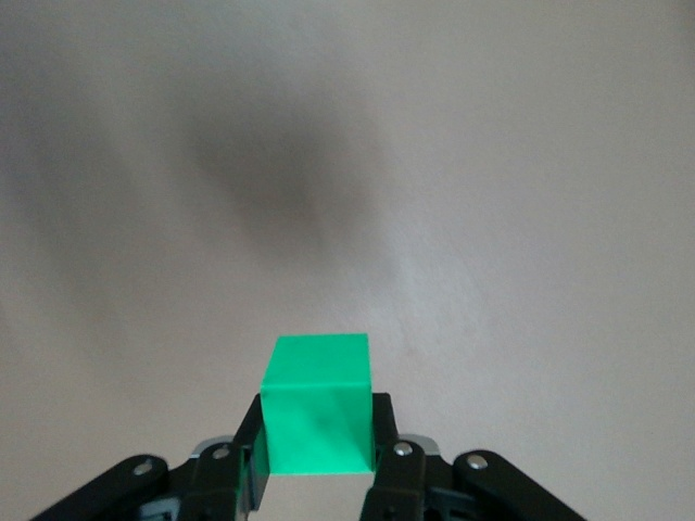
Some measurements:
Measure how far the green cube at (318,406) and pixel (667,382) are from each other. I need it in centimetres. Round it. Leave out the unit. 32
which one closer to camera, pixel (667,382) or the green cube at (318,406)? green cube at (318,406)
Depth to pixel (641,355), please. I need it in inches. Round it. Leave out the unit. 12
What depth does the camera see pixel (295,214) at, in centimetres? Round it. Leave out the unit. 30
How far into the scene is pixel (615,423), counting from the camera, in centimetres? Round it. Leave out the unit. 32
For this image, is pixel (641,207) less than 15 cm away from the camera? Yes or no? no
